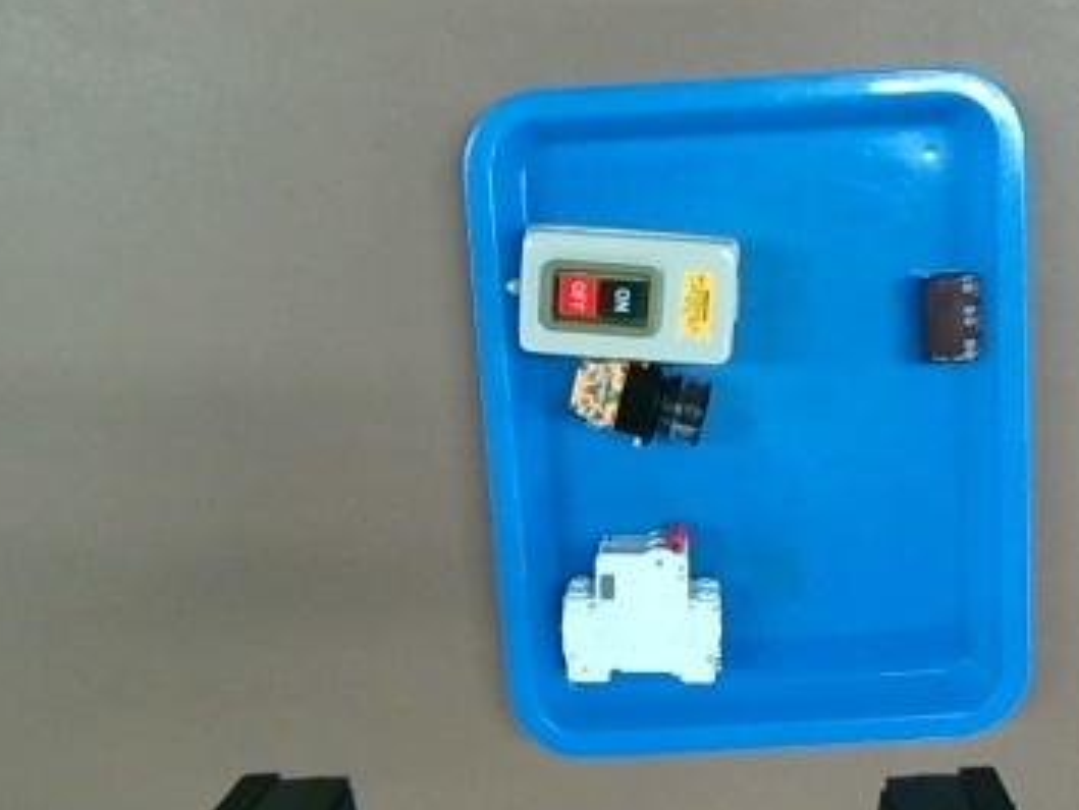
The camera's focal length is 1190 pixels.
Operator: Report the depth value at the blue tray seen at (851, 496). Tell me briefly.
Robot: 61.3 cm, roughly.
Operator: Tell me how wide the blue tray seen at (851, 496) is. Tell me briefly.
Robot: Looks like 26.1 cm.
